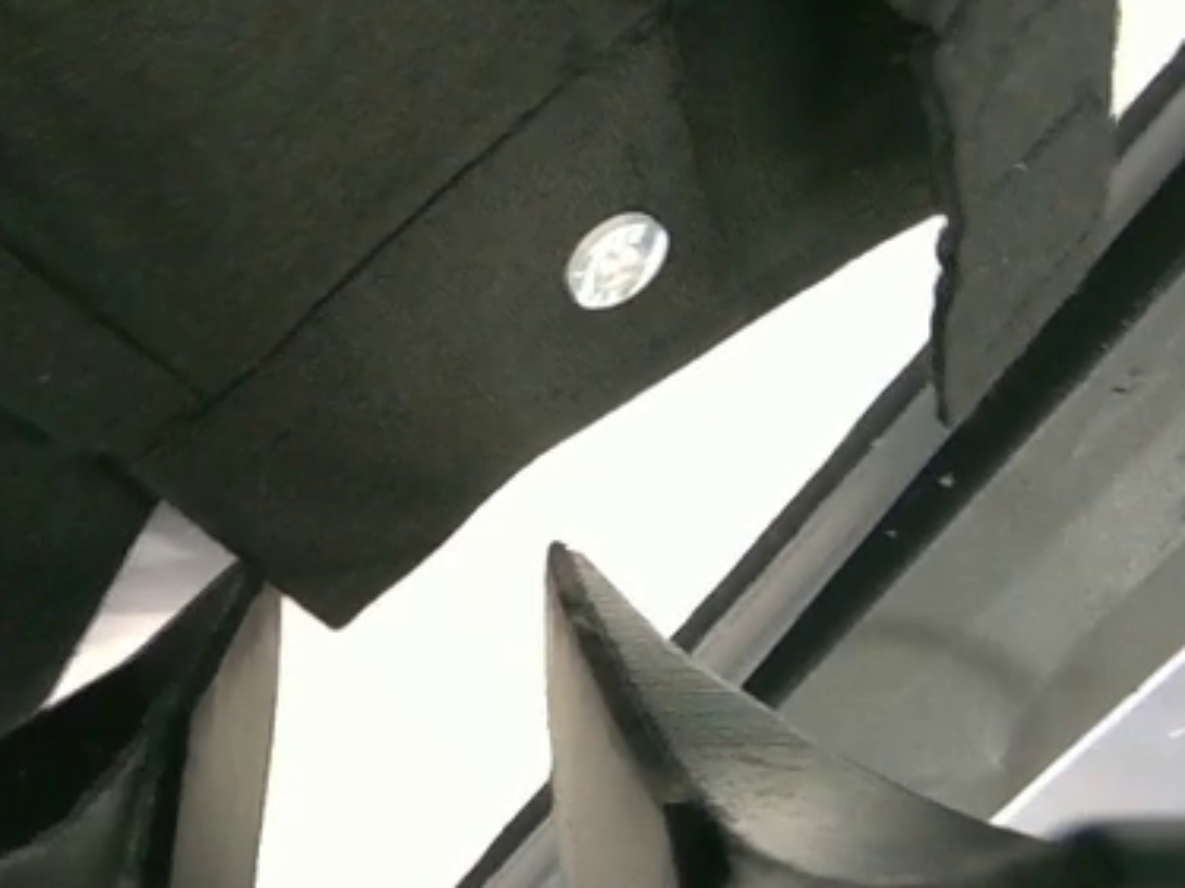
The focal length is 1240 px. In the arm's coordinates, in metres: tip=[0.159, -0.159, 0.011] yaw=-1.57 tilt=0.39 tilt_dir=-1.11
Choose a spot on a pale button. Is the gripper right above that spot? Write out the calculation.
Pale button: at (617, 260)
Going straight down, the gripper lands at: (404, 575)
Gap right in the image ≈ 0.024 m
Gap up in the image ≈ 0.038 m
Image right, in the arm's axes = (cos(yaw), sin(yaw)) = (cos(-1.57), sin(-1.57)) = (0.001, -1.000)
Image up, in the arm's axes = (-sin(yaw), cos(yaw)) = (1.000, 0.001)
Move = gap right × image right + gap up × image up = 0.024 × (0.001, -1.000) + 0.038 × (1.000, 0.001) = (0.038, -0.024) m
Goal = tip + move = (0.159, -0.159) + (0.038, -0.024) = (0.197, -0.183) m
Length of the move = √(0.038² + (-0.024)²) = 0.045 m
Lined up (within 0.02 m)? 0.045 ≥ 0.02, so no
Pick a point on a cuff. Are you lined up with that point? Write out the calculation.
Cuff: at (434, 418)
Going straight down, the gripper lands at: (404, 575)
Gap right in the image ≈ 0.003 m
Gap up in the image ≈ 0.025 m
Image right, in the arm's axes = (cos(yaw), sin(yaw)) = (cos(-1.57), sin(-1.57)) = (0.001, -1.000)
Image up, in the arm's axes = (-sin(yaw), cos(yaw)) = (1.000, 0.001)
Move = gap right × image right + gap up × image up = 0.003 × (0.001, -1.000) + 0.025 × (1.000, 0.001) = (0.025, -0.003) m
Goal = tip + move = (0.159, -0.159) + (0.025, -0.003) = (0.184, -0.162) m
Length of the move = √(0.025² + (-0.003)²) = 0.025 m
Lined up (within 0.02 m)? 0.025 ≥ 0.02, so no
